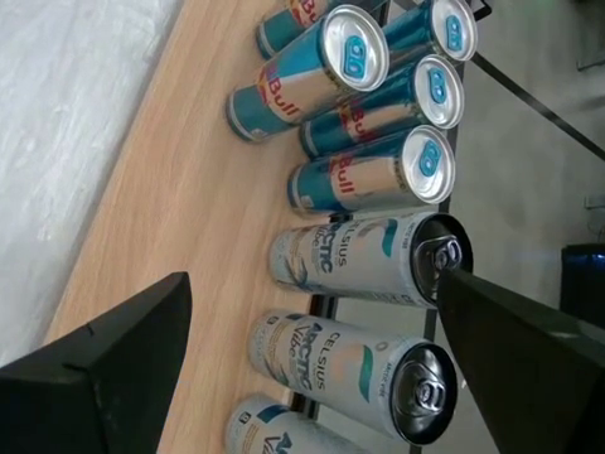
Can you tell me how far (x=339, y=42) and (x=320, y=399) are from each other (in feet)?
0.726

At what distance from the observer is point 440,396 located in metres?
0.234

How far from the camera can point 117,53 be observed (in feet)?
1.106

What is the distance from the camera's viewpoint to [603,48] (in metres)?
3.157

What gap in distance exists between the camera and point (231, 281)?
334mm

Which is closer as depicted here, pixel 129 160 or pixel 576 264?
pixel 129 160

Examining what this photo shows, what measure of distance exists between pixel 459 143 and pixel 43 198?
2.023 meters

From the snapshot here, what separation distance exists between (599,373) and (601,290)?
9.025ft

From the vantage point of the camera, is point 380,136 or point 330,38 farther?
point 380,136

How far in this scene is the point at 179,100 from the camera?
0.319 metres

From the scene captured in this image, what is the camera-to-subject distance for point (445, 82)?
297mm

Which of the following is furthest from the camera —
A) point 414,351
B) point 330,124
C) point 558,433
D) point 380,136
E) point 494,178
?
point 494,178

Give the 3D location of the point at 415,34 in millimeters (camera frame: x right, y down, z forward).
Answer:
(81, -139, 301)

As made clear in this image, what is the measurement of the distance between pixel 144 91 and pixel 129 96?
0.014 m

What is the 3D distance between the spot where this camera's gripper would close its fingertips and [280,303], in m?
0.257

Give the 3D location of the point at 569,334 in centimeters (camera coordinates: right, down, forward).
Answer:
(4.8, 2.0, 7.8)

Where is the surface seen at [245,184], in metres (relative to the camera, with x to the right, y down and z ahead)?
(-0.050, -0.036, 0.348)

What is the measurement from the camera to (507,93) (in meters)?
2.355

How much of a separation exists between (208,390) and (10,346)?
0.149 metres

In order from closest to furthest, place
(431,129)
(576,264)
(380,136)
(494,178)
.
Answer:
(431,129)
(380,136)
(494,178)
(576,264)

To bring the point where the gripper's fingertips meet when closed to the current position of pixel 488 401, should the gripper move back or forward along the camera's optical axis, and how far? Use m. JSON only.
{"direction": "back", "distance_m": 0.022}

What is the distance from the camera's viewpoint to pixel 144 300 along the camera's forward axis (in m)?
0.083

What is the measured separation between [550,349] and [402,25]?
11.57 inches

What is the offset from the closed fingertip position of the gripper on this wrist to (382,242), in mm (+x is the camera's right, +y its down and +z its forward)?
(46, -9, 140)

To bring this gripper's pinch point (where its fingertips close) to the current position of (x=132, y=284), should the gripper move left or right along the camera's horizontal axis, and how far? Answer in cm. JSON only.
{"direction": "left", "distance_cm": 12.6}

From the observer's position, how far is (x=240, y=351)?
33.5cm
